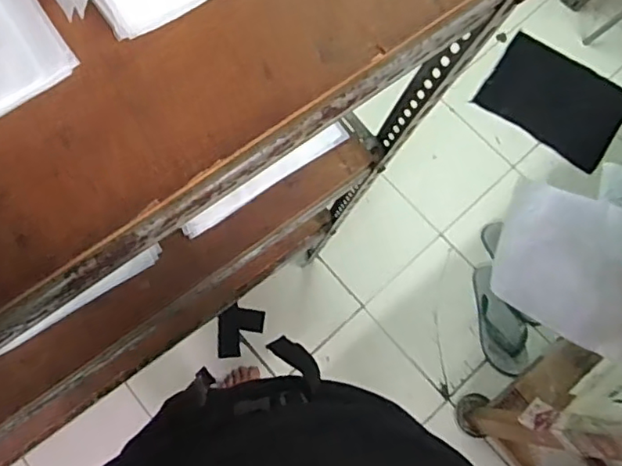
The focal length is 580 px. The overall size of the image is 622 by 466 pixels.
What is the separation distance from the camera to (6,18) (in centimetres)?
36.0

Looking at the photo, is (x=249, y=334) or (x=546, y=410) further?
(x=249, y=334)

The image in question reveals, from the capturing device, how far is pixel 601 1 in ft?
6.087

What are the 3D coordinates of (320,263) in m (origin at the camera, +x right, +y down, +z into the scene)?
(0.020, 0.081, 1.629)

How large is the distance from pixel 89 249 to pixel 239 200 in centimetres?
41.5

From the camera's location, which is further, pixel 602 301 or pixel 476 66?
pixel 476 66

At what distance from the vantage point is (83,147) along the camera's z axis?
0.351 metres

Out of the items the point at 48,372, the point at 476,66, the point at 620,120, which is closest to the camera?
the point at 48,372

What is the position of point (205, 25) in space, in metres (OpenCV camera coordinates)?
(-0.072, -0.143, 0.381)

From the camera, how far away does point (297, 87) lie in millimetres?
382

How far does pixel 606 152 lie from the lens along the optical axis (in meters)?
1.944

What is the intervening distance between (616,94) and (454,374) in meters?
1.013

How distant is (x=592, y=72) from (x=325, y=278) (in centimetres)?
108.0

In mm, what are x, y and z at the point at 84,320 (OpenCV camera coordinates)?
(-286, 111, 708)

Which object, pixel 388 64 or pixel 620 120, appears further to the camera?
pixel 620 120

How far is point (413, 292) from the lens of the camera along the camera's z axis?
5.428 ft

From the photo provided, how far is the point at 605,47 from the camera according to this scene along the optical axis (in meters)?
1.870

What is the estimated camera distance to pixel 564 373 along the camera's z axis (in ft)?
4.581

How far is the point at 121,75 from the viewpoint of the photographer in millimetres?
367

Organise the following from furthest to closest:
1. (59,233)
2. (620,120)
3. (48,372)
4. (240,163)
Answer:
(620,120) → (48,372) → (240,163) → (59,233)

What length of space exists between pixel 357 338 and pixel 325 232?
1.584 feet

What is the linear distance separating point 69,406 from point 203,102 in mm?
873

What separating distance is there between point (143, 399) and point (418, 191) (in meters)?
0.943
